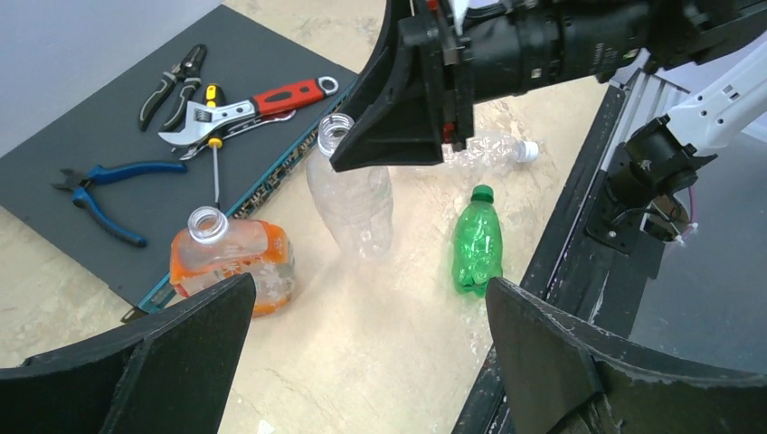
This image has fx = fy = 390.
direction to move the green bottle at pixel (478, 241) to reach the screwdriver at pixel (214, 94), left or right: left
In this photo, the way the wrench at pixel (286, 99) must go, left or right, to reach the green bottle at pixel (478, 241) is right.
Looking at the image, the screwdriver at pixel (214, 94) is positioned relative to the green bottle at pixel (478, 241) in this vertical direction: up.
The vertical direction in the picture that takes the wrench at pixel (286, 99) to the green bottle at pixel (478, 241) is down.
